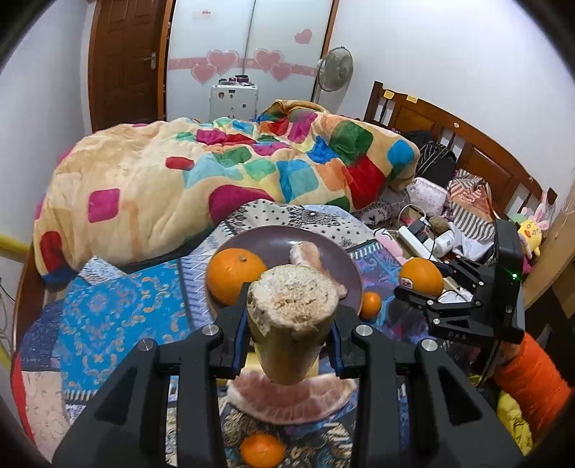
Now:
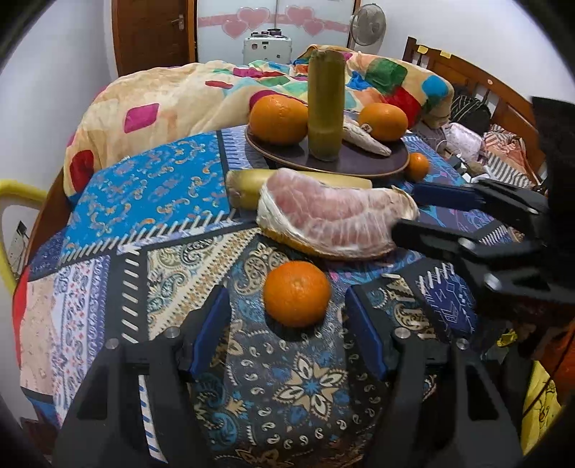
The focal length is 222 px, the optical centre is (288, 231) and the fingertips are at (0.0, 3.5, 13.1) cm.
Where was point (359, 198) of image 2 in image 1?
[305, 388]
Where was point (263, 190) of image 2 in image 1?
[230, 385]
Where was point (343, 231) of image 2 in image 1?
[292, 412]
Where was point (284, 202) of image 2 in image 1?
[246, 395]
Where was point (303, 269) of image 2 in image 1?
[263, 437]
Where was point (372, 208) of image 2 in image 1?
[315, 394]
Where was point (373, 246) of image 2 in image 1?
[316, 417]
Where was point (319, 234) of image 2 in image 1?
[274, 415]
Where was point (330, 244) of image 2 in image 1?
[282, 420]
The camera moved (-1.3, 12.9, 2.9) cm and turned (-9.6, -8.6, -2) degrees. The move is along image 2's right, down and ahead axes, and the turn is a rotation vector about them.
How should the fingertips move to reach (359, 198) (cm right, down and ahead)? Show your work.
Same point in image 1: (305, 388)
Lens distortion: too large to triangulate
Estimated depth ≈ 14.1 cm
Right of the camera ≈ 4.8 cm
Down from the camera ≈ -2.2 cm
Offset = (right, down, depth) - fingertips = (4.8, -2.2, 14.1) - (0.0, 3.5, 13.1) = (4.8, -5.7, 1.0) cm
Between the fingers? no
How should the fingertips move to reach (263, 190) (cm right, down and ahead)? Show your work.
Same point in image 1: (230, 385)
Lens distortion: too large to triangulate
Estimated depth ≈ 14.8 cm
Right of the camera = (x - centre x) * depth / focal length = (263 - 288) * 14.8 / 222 = -1.7 cm
Down from the camera = (y - centre y) * depth / focal length = (190 - 231) * 14.8 / 222 = -2.7 cm
Offset = (right, down, depth) - fingertips = (-1.7, -2.7, 14.8) - (0.0, 3.5, 13.1) = (-1.7, -6.2, 1.7) cm
Between the fingers? no
